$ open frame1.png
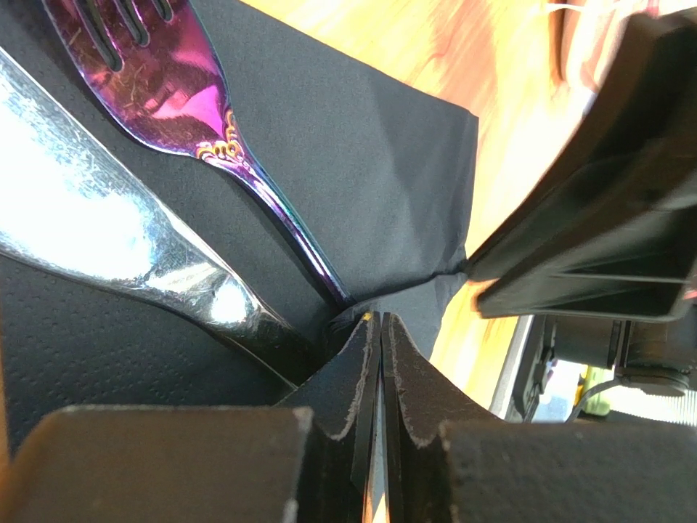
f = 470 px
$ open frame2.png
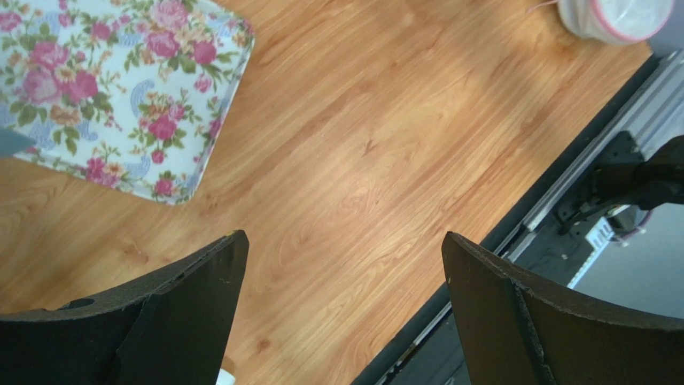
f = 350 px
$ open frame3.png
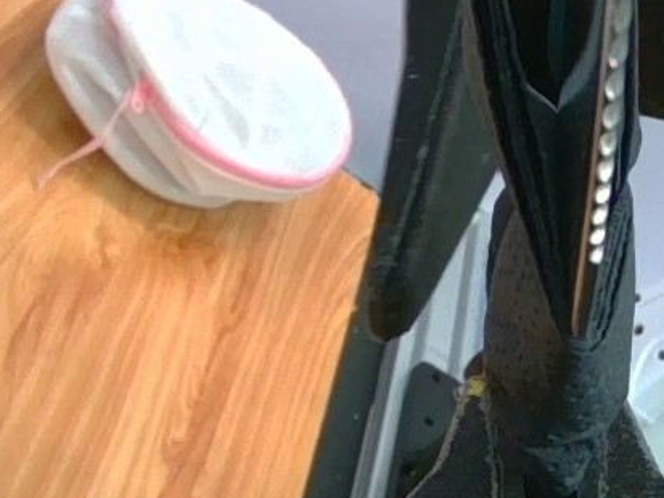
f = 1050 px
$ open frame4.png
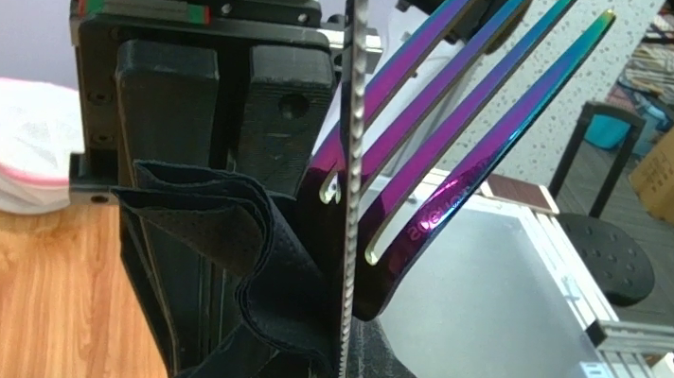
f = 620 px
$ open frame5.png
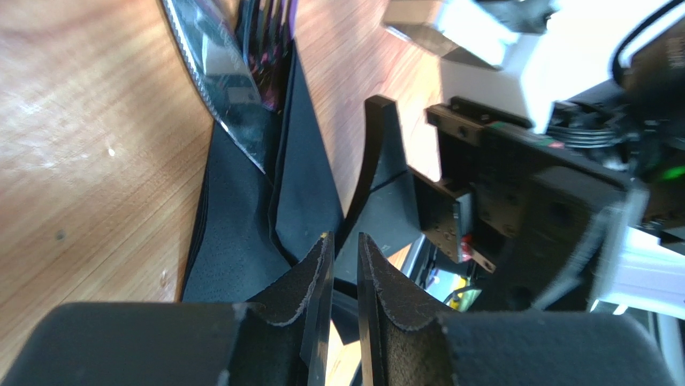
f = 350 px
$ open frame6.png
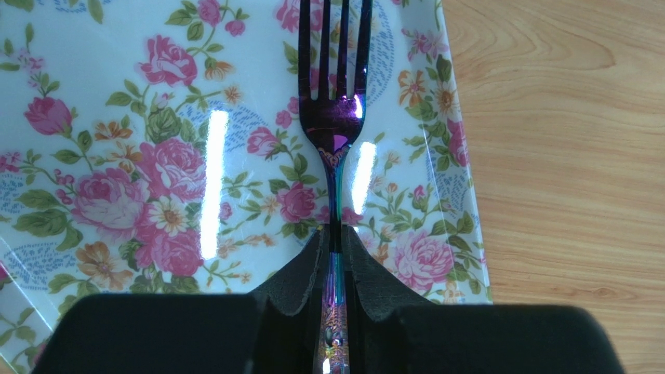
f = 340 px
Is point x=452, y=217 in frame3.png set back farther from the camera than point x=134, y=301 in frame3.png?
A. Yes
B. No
B
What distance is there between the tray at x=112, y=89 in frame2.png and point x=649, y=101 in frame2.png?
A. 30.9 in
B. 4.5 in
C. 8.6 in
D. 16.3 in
A
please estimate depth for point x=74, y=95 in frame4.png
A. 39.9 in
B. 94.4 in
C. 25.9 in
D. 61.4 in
C
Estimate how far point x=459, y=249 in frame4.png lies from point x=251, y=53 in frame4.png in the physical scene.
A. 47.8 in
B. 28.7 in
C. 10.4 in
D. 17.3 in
B
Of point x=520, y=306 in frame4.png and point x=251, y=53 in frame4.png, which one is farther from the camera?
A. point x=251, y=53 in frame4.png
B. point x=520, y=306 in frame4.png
B
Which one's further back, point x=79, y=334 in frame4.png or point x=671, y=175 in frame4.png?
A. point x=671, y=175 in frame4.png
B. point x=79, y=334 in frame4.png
A
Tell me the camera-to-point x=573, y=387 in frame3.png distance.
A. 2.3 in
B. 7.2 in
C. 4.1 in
C
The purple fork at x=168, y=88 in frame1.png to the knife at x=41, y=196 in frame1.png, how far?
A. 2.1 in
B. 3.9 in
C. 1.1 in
C
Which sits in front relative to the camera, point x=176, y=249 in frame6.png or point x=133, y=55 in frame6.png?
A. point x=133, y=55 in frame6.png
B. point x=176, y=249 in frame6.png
A
